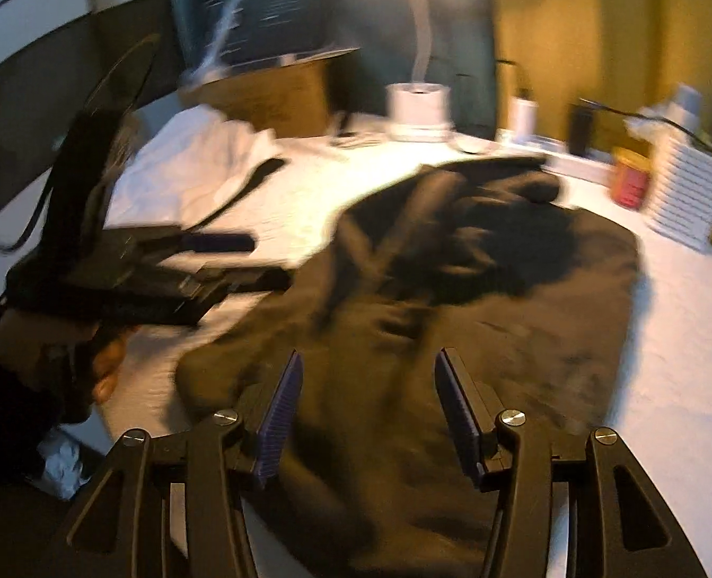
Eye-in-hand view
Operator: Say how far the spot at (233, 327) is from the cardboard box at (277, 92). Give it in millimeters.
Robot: 384 millimeters.
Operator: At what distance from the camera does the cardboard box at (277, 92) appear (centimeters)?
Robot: 42.9 centimeters.
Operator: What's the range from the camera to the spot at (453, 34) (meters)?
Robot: 0.350 meters.
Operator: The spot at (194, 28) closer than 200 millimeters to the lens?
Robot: Nope.
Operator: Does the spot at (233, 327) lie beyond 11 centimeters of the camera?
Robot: Yep.
